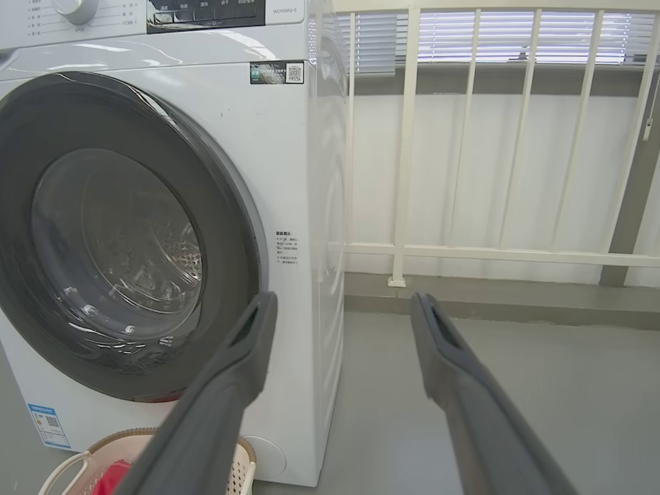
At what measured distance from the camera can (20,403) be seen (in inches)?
32.31

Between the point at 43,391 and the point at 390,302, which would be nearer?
the point at 43,391

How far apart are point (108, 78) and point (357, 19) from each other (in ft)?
3.77

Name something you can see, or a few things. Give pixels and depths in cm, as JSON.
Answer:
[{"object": "white railing", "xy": [511, 255], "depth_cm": 138.0}]

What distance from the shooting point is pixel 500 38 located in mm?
1255

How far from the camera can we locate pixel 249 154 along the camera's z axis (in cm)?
44.0

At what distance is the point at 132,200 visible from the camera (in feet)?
1.71

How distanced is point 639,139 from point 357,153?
1085 millimetres

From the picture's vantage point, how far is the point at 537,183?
1.37 meters

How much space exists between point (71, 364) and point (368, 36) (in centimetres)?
137.4

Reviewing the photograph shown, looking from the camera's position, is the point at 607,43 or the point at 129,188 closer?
the point at 129,188

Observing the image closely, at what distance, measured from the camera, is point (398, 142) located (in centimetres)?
138.8

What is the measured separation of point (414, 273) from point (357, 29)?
1.00 m

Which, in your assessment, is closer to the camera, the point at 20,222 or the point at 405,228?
the point at 20,222

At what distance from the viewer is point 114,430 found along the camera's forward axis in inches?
24.11

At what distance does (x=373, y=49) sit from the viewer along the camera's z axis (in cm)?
131.9

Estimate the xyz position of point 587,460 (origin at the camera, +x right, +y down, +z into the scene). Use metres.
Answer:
(0.539, 0.445, 0.651)

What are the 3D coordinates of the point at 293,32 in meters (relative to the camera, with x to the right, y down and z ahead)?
(-0.043, -0.244, 0.400)
